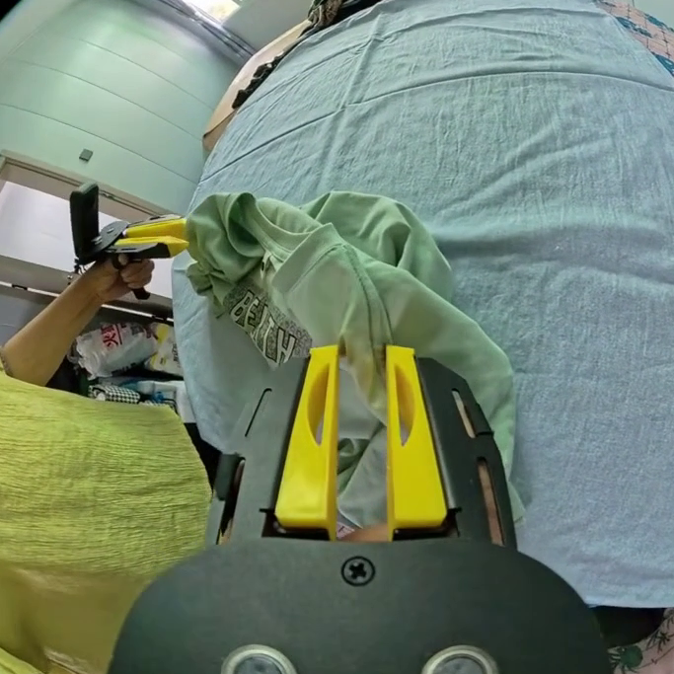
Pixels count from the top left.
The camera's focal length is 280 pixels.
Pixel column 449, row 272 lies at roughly 10 in from the camera.
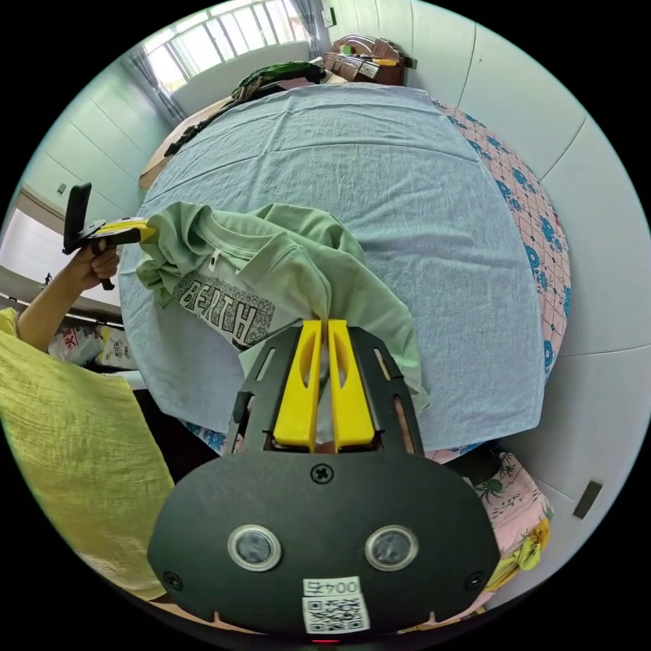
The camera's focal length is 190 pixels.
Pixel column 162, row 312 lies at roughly 15 in from the camera.
